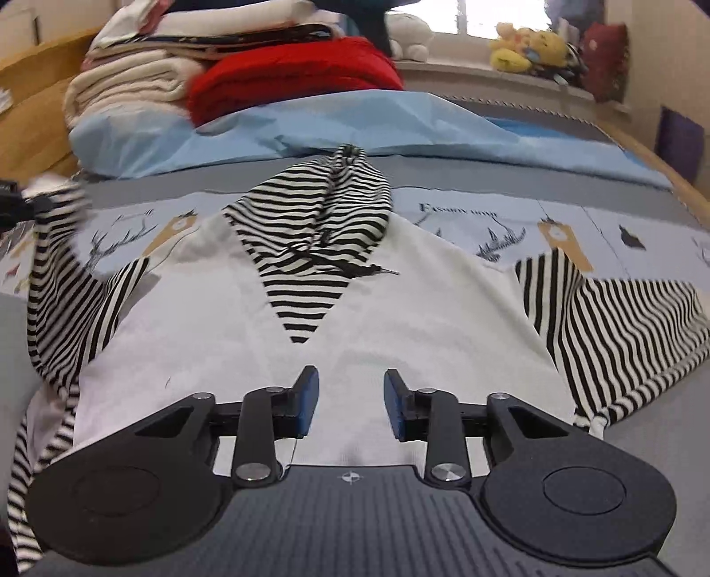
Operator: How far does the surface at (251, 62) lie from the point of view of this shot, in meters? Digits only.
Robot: 0.635
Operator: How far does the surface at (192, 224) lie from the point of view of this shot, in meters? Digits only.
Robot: 0.514
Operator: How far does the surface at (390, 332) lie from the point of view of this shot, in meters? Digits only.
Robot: 0.309
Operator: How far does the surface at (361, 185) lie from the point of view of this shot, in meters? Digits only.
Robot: 0.509
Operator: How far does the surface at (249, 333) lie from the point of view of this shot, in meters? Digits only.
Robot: 0.320
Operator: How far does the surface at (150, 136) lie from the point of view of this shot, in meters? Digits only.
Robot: 0.719
